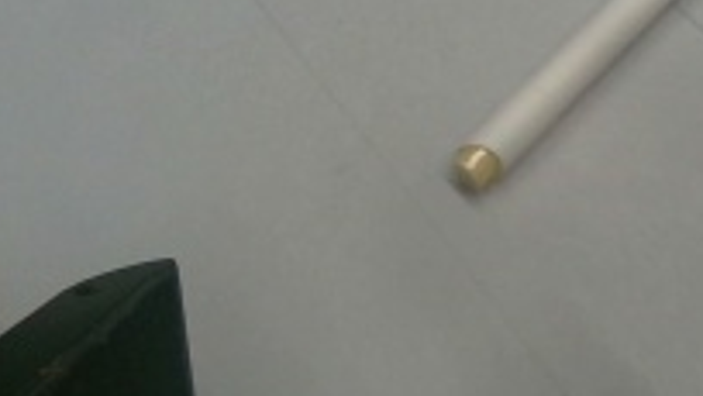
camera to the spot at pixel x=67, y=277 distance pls About 214 mm.
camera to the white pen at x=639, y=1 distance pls About 192 mm.
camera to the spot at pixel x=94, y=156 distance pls About 231 mm.
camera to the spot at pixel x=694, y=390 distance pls About 152 mm.
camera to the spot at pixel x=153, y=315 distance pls About 86 mm.
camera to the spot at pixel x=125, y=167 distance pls About 226 mm.
